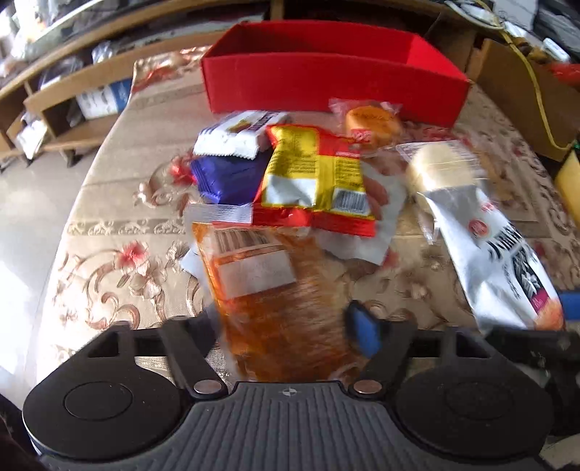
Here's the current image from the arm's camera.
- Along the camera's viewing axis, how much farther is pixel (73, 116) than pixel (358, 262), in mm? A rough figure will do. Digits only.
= 360
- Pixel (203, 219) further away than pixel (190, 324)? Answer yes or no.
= Yes
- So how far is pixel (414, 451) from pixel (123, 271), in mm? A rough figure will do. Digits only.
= 195
